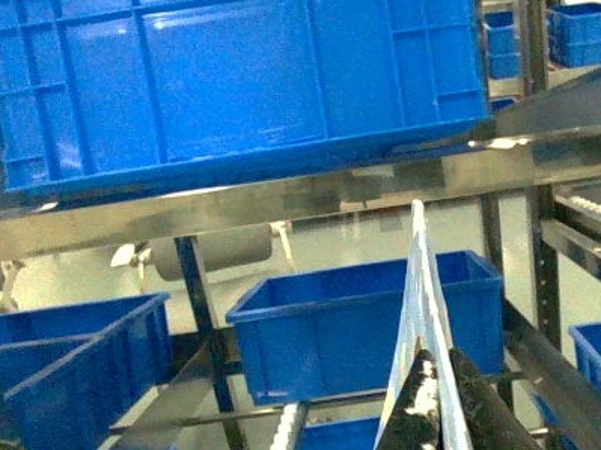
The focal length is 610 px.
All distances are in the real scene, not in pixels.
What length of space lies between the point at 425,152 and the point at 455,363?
1.470ft

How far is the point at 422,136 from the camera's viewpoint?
0.494 meters

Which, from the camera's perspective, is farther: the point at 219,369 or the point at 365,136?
the point at 219,369

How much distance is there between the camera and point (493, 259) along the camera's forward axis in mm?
1223

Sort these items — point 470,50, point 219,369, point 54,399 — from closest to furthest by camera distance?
point 470,50, point 54,399, point 219,369

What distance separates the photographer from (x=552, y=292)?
1.167 meters

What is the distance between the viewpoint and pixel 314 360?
1040mm

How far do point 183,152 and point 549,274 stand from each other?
90.2 centimetres

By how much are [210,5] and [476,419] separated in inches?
18.53

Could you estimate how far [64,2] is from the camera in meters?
0.506

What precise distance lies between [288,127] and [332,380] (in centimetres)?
65.1

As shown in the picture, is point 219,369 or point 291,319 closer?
point 291,319

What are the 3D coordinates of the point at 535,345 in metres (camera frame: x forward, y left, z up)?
(1.048, -0.422, -0.217)

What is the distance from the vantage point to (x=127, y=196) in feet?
1.774

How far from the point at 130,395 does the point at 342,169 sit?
82.3 cm

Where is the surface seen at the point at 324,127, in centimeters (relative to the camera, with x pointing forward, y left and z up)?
(49.0, -2.0, 7.9)

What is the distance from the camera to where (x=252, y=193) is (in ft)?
1.666

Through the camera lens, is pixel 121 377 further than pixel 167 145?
Yes

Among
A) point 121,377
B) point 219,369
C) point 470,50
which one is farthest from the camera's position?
point 219,369

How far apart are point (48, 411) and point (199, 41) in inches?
24.09

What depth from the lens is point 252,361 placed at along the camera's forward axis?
1.053 metres

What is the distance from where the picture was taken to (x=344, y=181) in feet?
1.628

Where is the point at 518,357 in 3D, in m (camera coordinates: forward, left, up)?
(1.071, -0.399, -0.244)
